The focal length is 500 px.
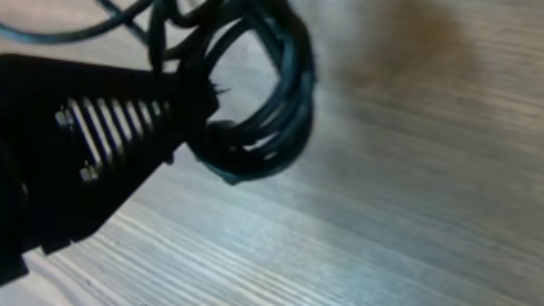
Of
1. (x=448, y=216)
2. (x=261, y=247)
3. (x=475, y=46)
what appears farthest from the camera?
(x=261, y=247)

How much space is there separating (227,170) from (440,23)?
120mm

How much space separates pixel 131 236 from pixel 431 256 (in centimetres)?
25.1

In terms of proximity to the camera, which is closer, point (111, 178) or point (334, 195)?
point (111, 178)

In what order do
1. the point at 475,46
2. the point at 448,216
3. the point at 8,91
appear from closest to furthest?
the point at 8,91, the point at 475,46, the point at 448,216

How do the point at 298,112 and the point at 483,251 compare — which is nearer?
the point at 298,112

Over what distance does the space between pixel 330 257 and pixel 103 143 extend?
0.501 ft

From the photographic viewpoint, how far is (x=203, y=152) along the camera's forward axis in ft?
0.719

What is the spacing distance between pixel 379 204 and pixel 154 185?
185 millimetres

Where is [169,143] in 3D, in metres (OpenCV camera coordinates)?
(-0.040, -0.004, 0.208)

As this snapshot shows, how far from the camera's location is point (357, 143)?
266mm

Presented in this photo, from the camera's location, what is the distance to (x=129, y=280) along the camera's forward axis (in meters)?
0.424

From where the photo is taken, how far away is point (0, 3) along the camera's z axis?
0.467 meters

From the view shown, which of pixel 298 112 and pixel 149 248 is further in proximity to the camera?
pixel 149 248

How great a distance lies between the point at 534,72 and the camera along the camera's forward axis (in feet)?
0.670

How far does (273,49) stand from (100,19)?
223mm

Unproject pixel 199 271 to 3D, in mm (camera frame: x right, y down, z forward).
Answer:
(-50, 86, 367)

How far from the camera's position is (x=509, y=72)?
21.0 centimetres

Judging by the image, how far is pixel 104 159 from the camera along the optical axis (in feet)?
0.627

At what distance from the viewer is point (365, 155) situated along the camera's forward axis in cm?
26.5

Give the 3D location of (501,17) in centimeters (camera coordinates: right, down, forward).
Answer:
(10.2, -6.0, 20.9)

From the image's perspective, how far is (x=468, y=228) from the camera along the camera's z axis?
0.235 m

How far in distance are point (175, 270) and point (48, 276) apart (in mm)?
189
